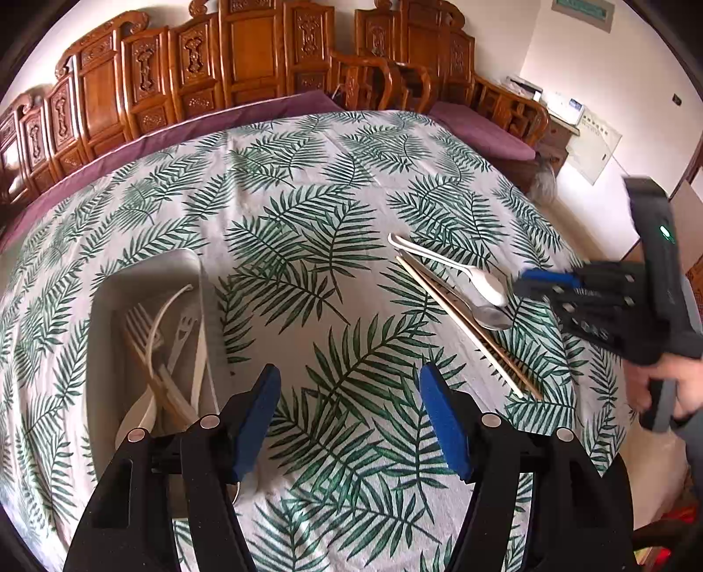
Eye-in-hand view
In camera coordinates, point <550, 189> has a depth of 49.8 inches.
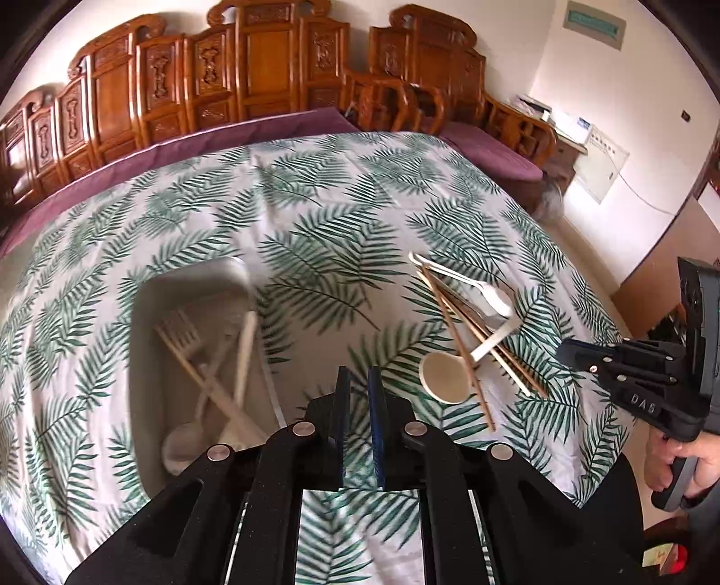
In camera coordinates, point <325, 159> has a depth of 18.7 inches.
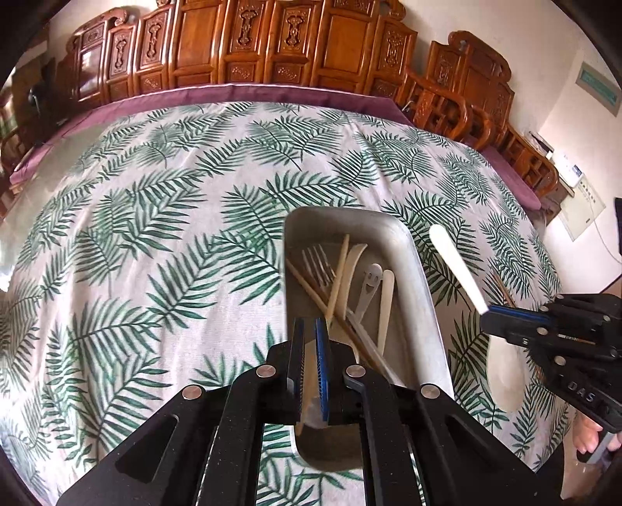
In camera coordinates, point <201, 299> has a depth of 8.0 inches.
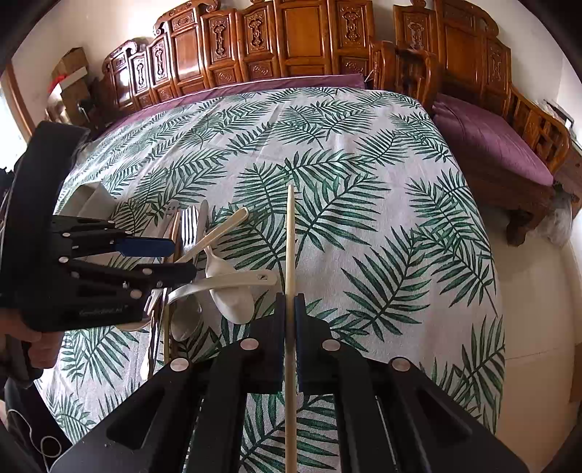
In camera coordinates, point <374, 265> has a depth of 7.2 inches.
